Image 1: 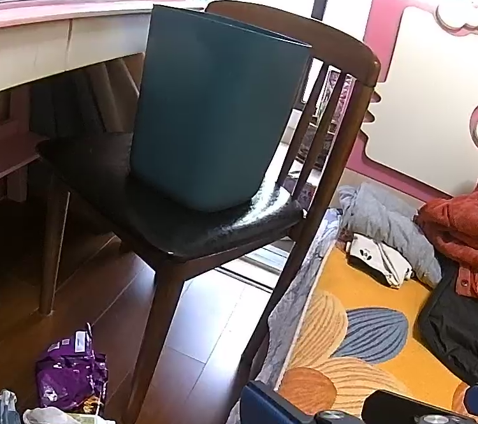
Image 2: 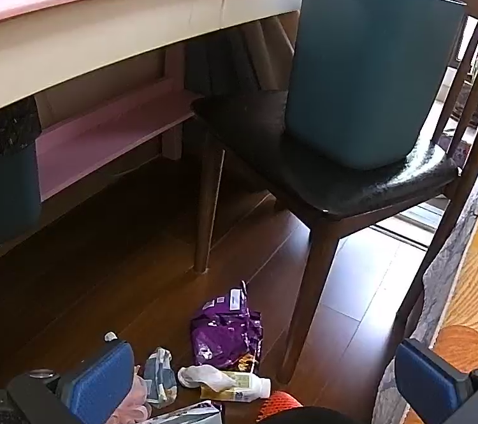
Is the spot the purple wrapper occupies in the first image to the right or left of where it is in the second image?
left
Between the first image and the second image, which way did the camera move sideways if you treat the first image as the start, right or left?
left
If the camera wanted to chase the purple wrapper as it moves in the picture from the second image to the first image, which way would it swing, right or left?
left
